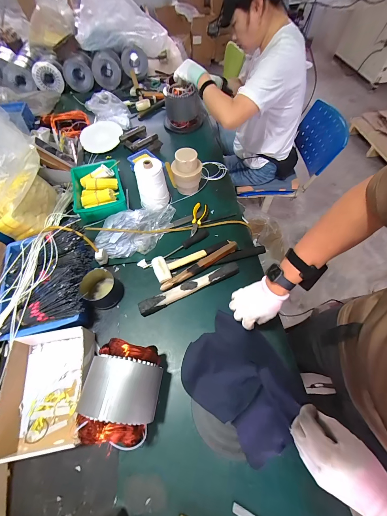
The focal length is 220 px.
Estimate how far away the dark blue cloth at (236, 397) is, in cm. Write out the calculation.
Edge pixels: (199, 336), (291, 441)
Actual size ~ 34.9 cm
Apparent size = sqrt((291 - 199)**2 + (441 - 336)**2) = 140 px
Depth = focal length * actual size / apparent size = 220 * 34.9 / 140 = 54.8 cm
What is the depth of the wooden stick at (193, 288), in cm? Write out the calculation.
Edge pixels: (139, 310), (238, 267)
Actual size ~ 32.7 cm
Apparent size = sqrt((238 - 139)**2 + (310 - 267)**2) = 108 px
Depth = focal length * actual size / apparent size = 220 * 32.7 / 108 = 66.6 cm
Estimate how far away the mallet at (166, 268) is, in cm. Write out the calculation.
Edge pixels: (155, 276), (204, 250)
Actual size ~ 17.5 cm
Apparent size = sqrt((204 - 155)**2 + (276 - 250)**2) = 55 px
Depth = focal length * actual size / apparent size = 220 * 17.5 / 55 = 70.0 cm
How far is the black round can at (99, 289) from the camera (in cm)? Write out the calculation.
Edge pixels: (86, 274), (117, 305)
Actual size ~ 12.8 cm
Apparent size = sqrt((117 - 86)**2 + (305 - 274)**2) = 44 px
Depth = focal length * actual size / apparent size = 220 * 12.8 / 44 = 64.0 cm
